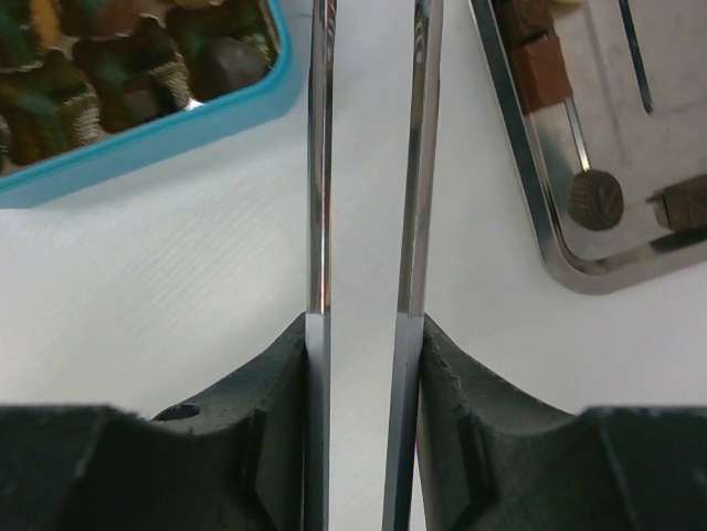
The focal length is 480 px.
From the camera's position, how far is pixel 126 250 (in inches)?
10.62

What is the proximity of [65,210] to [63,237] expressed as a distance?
0.015 metres

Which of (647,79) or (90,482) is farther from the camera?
(647,79)

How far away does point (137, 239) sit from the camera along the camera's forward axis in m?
0.269

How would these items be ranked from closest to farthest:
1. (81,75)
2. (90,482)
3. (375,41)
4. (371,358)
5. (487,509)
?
(90,482) → (487,509) → (81,75) → (375,41) → (371,358)

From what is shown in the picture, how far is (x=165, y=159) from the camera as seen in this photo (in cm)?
26.4

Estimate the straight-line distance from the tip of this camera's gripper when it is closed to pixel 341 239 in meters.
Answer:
0.127

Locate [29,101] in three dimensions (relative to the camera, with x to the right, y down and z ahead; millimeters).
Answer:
(-159, -81, 238)

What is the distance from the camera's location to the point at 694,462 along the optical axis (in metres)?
0.031

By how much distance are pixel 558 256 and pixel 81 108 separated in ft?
0.889

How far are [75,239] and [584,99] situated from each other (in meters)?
0.295

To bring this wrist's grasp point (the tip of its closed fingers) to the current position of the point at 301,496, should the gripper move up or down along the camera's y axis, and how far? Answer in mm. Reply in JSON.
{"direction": "down", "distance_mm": 33}

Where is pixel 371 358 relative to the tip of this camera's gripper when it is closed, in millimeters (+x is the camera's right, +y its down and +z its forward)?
(8, 38, 132)

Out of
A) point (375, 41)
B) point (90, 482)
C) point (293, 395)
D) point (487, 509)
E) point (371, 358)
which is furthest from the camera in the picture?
point (371, 358)

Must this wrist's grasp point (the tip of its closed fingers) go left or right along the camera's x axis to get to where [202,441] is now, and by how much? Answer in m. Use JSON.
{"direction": "left", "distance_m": 0.017}

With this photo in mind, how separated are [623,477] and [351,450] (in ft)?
0.904

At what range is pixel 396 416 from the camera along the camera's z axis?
0.112 metres

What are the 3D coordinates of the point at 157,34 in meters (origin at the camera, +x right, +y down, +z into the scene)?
(-0.090, -0.106, 0.221)

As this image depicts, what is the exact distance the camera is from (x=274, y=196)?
0.268m

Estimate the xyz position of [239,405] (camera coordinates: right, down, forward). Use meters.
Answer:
(-0.018, 0.023, 0.078)

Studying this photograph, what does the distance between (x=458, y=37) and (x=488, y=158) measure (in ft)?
0.223

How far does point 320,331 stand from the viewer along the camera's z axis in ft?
0.389

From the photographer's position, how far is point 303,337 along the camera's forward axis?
0.382 ft

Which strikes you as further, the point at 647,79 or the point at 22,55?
the point at 647,79

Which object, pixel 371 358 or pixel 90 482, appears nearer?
pixel 90 482

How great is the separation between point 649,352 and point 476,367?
9.69 inches

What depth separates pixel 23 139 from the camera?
0.227m
